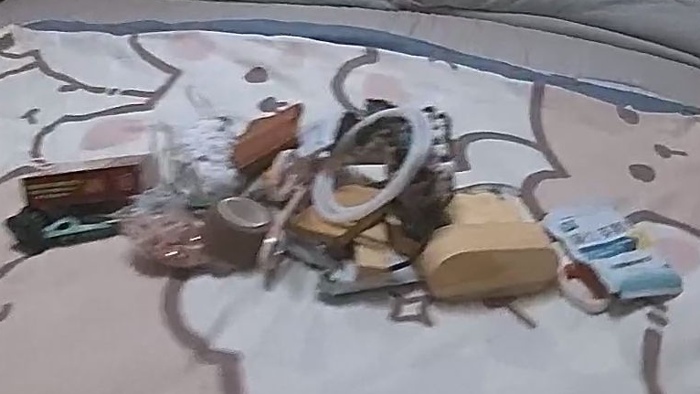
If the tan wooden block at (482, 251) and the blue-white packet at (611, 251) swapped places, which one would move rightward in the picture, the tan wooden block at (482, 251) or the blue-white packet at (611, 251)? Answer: The tan wooden block.
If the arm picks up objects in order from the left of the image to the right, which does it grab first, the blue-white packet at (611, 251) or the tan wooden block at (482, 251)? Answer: The tan wooden block.
